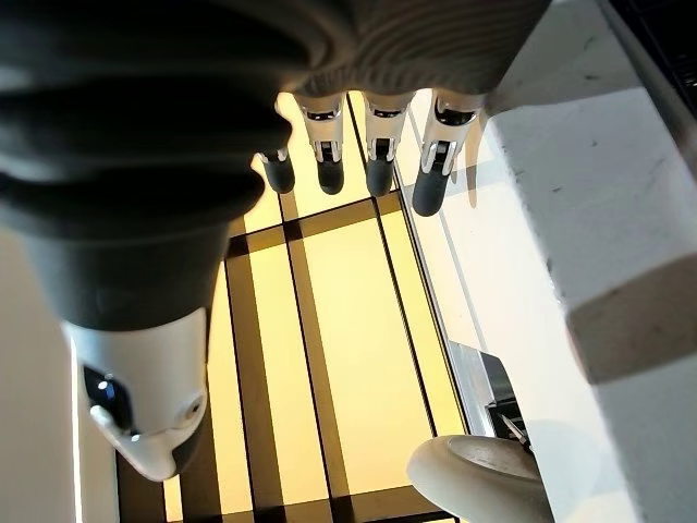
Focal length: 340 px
Question: Say how far the surface at (677, 136) is from the surface at (332, 35). Round it.
Answer: 9cm.

Question: Going by depth from the camera, is the surface at (523, 109) the nearer one relative to the surface at (104, 359)? Answer yes or no.
Answer: No.

Question: So how far away from us is the surface at (677, 136) in this picture? Round it.
Answer: 9cm.

Question: Can you tell me which is farther away, the surface at (208, 302) or the surface at (596, 378)?
Answer: The surface at (596, 378).

Question: need distance the surface at (104, 359) to the surface at (316, 148)
Round it.
Answer: 12cm.

Question: In three-dimensional space, how far apart are the surface at (208, 302) and the surface at (523, 109)? Round it.
Answer: 10cm.

